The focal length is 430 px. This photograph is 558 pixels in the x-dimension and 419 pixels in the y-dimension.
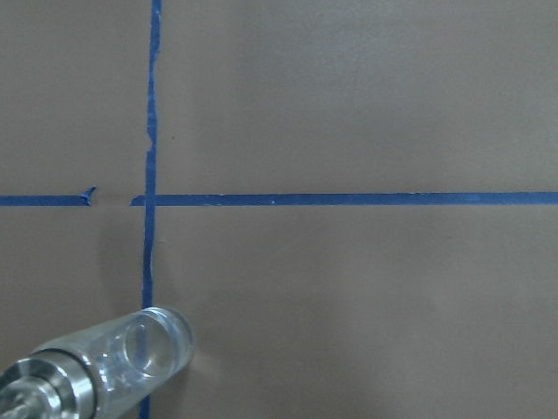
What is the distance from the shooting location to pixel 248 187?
1.267ft

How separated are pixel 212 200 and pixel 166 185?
4.5cm

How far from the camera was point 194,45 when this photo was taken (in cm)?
40.1

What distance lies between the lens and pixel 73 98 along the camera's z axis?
412mm

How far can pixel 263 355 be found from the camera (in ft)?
1.230

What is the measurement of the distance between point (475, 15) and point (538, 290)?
0.239 meters

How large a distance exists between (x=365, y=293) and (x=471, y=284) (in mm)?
87

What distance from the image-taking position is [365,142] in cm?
37.6

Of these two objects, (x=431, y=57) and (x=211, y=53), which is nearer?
(x=431, y=57)

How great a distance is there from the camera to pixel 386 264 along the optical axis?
367 mm

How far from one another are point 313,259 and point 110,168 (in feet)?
0.681

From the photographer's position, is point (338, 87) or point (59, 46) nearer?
point (338, 87)

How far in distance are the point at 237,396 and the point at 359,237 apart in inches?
6.84

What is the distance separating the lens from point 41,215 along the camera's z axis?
408mm

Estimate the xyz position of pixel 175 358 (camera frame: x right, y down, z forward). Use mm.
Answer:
(-85, 122, 353)

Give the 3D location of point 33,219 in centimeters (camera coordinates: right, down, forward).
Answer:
(-23.4, 0.9, 40.9)

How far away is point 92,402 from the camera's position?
23.3 cm

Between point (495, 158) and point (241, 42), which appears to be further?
point (241, 42)

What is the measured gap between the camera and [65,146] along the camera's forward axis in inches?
16.14

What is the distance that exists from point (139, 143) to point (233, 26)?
0.140 m

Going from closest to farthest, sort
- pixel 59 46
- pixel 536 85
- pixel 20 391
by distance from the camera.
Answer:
1. pixel 20 391
2. pixel 536 85
3. pixel 59 46

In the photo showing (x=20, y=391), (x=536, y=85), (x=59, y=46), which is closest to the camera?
(x=20, y=391)

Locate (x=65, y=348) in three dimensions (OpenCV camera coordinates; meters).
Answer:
(-0.120, 0.079, 0.243)
